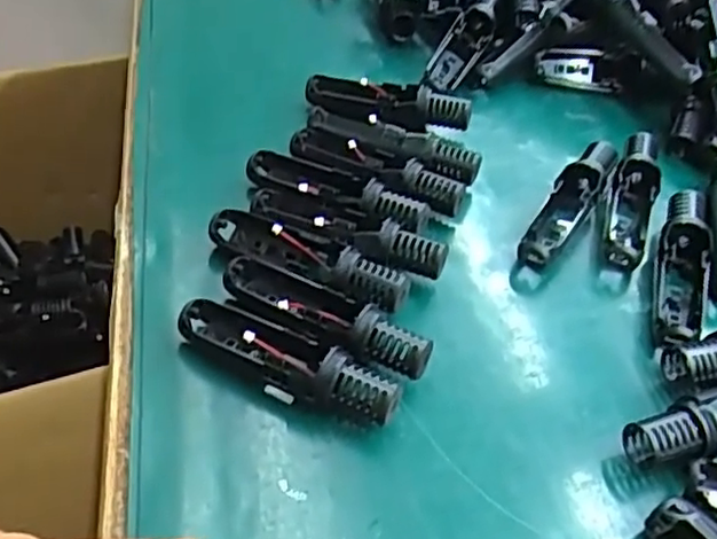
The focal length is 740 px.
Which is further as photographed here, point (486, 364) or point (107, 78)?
point (107, 78)

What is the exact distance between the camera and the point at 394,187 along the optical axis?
0.47 meters

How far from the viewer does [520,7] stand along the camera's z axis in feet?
1.97

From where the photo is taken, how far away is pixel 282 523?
338 millimetres

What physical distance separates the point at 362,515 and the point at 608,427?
0.14 m

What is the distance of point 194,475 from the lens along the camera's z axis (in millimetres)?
349

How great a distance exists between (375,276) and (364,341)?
0.04 metres

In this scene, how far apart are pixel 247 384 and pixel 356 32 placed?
0.40 m

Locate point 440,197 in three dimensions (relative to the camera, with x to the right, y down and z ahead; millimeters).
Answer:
(53, -46, 477)

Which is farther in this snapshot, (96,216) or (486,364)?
(96,216)

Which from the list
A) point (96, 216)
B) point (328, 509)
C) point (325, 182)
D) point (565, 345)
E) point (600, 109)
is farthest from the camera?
point (96, 216)

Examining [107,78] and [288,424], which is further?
[107,78]

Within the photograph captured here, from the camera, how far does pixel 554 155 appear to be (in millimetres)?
565

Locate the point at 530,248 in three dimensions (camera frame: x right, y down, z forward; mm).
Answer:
(105, -13, 456)

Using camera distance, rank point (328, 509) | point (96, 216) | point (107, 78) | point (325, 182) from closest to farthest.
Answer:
point (328, 509) → point (325, 182) → point (107, 78) → point (96, 216)

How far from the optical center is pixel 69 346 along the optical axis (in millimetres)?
758

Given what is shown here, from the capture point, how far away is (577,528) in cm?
34.8

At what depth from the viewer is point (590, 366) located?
16.43 inches

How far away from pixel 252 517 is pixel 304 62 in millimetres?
471

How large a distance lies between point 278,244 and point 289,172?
57 millimetres

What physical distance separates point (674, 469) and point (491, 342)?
11.3 centimetres

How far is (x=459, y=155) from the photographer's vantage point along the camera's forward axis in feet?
1.62

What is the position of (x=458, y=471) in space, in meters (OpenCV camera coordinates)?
(0.049, 0.099, 0.366)
